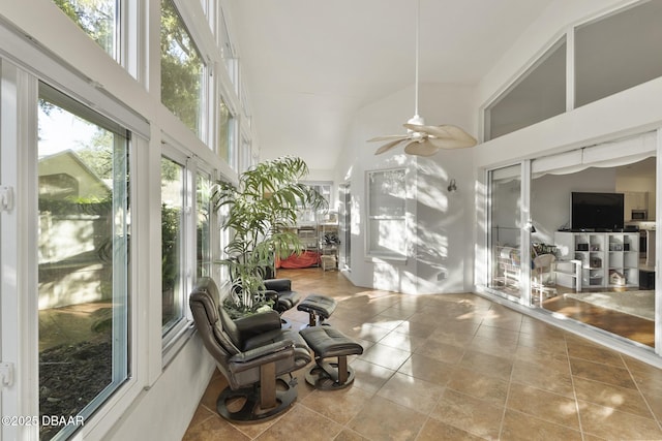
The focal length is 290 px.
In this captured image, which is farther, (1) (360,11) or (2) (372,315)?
(2) (372,315)

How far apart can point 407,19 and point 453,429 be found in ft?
13.9

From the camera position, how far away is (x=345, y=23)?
372 centimetres

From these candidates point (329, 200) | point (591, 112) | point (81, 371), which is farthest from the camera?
point (329, 200)

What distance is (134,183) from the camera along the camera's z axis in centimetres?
140

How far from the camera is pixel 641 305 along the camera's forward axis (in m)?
4.02

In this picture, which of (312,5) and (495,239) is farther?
(495,239)

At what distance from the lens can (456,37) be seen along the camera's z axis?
4051mm

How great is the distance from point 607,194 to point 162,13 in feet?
22.2

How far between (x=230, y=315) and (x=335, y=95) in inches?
179

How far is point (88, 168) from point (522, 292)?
201 inches

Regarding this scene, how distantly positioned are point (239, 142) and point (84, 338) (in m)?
3.64

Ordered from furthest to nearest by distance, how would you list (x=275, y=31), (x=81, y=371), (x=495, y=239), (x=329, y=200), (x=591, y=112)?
(x=329, y=200), (x=495, y=239), (x=275, y=31), (x=591, y=112), (x=81, y=371)

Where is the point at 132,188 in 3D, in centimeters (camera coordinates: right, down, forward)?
(-94, -15, 140)

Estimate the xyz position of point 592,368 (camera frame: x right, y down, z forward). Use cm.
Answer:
(244, 138, 273)

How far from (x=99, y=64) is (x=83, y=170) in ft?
1.32

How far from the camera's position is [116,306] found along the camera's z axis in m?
1.35

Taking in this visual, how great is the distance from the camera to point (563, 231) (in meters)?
4.63

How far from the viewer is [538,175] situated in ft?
13.7

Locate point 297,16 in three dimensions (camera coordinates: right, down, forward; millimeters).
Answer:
(-414, -2523, 3611)

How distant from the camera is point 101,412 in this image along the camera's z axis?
115 centimetres

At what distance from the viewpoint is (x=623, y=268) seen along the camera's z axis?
15.9 ft

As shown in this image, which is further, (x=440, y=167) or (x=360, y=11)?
(x=440, y=167)
